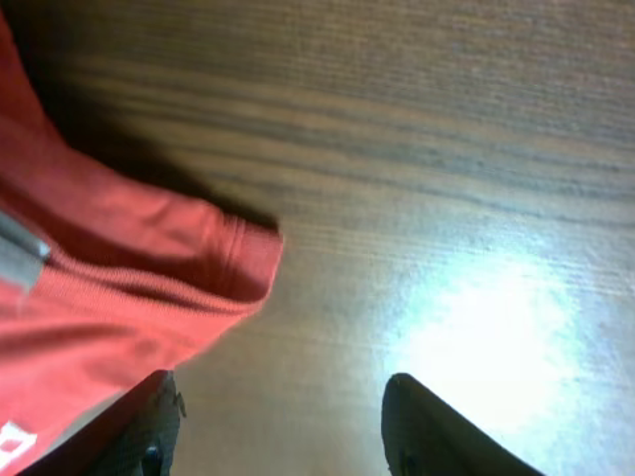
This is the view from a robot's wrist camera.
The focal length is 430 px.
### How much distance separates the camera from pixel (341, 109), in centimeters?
Roughly 15.0 centimeters

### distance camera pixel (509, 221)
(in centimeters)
Roughly 16.8 centimeters

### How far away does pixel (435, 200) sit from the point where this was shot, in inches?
Roughly 6.5 inches

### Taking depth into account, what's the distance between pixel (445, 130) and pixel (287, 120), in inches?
Roughly 2.2 inches

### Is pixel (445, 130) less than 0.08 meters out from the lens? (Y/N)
N

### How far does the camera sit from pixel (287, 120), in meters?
Roughly 0.151 meters

